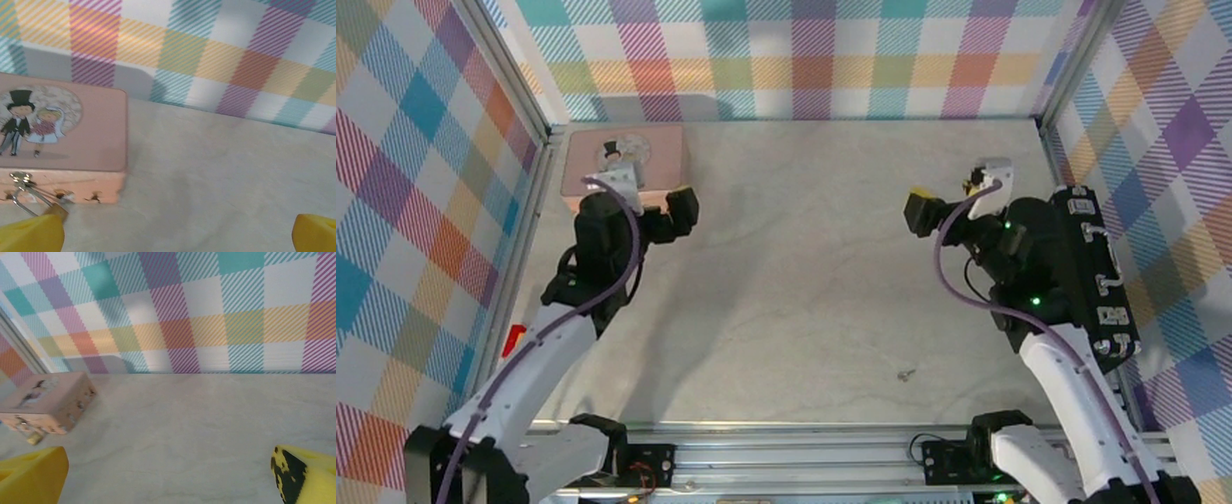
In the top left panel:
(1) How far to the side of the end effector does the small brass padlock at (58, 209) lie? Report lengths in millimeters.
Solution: left by 155
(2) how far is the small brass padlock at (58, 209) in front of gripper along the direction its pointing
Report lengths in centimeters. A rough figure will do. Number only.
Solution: 16
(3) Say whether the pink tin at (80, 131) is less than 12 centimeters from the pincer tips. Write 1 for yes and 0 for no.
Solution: 0
